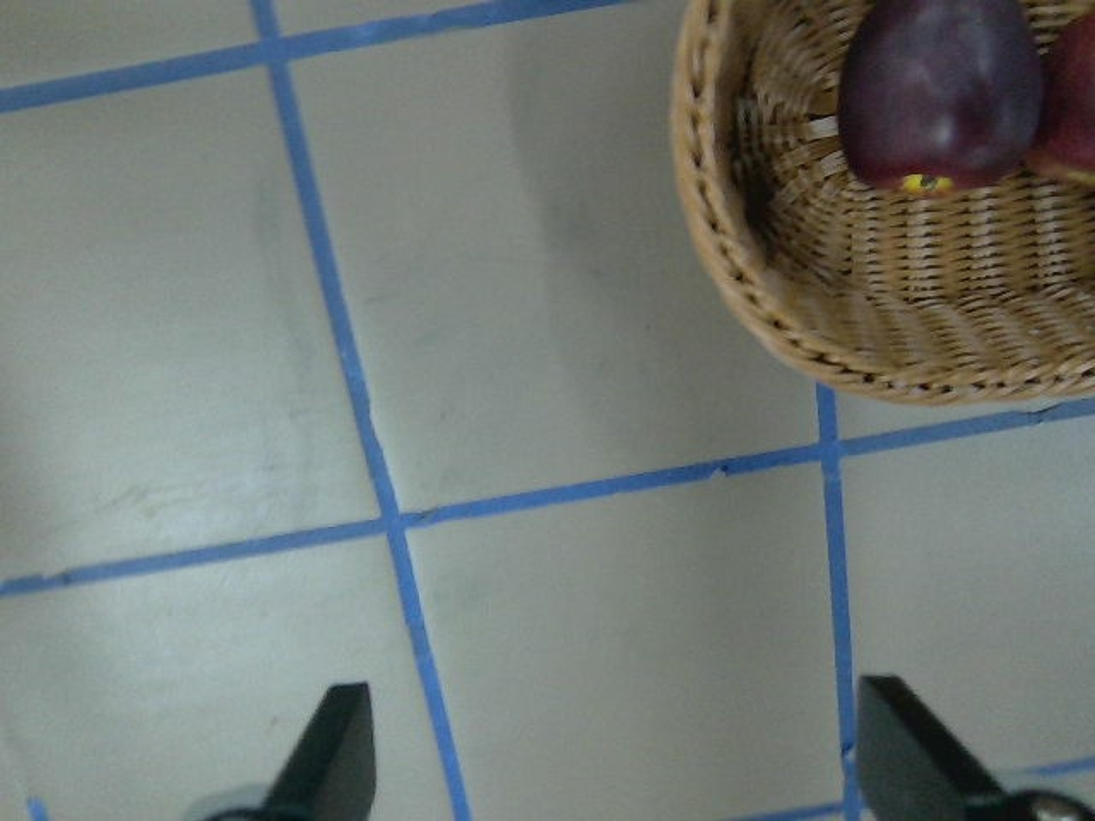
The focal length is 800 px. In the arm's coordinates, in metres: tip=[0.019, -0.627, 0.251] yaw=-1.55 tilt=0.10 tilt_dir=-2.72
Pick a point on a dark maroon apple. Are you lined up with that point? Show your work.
Dark maroon apple: pixel (941, 81)
Going straight down, the gripper lands at: (554, 420)
Offset right in the picture ~ 0.156 m
Offset up in the picture ~ 0.152 m
Picture right, in the arm's axes = (cos(yaw), sin(yaw)) = (cos(-1.55), sin(-1.55)) = (0.021, -1.000)
Picture up, in the arm's axes = (-sin(yaw), cos(yaw)) = (1.000, 0.021)
Move = offset right * picture right + offset up * picture up = 0.156 * (0.021, -1.000) + 0.152 * (1.000, 0.021) = (0.155, -0.153) m
Target = tip + move = (0.019, -0.627) + (0.155, -0.153) = (0.174, -0.780) m
Length of the move = sqrt(0.155**2 + (-0.153)**2) = 0.218 m
Lined up (within 0.02 m)? 0.218 >= 0.02, so no
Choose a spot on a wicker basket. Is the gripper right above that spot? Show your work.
Wicker basket: pixel (895, 298)
Going straight down, the gripper lands at: (554, 420)
Offset right in the picture ~ 0.167 m
Offset up in the picture ~ 0.061 m
Picture right, in the arm's axes = (cos(yaw), sin(yaw)) = (cos(-1.55), sin(-1.55)) = (0.021, -1.000)
Picture up, in the arm's axes = (-sin(yaw), cos(yaw)) = (1.000, 0.021)
Move = offset right * picture right + offset up * picture up = 0.167 * (0.021, -1.000) + 0.061 * (1.000, 0.021) = (0.065, -0.166) m
Target = tip + move = (0.019, -0.627) + (0.065, -0.166) = (0.084, -0.793) m
Length of the move = sqrt(0.065**2 + (-0.166)**2) = 0.178 m
Lined up (within 0.02 m)? 0.178 >= 0.02, so no
